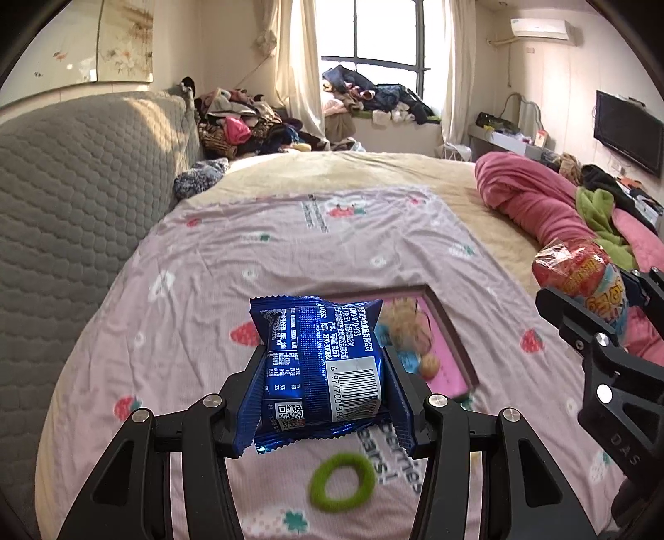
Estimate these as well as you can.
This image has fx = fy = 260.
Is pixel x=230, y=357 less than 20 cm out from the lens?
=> no
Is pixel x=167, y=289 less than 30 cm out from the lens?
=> no
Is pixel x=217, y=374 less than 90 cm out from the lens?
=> yes
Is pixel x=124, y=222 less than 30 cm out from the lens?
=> no
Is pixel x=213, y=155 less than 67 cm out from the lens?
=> no
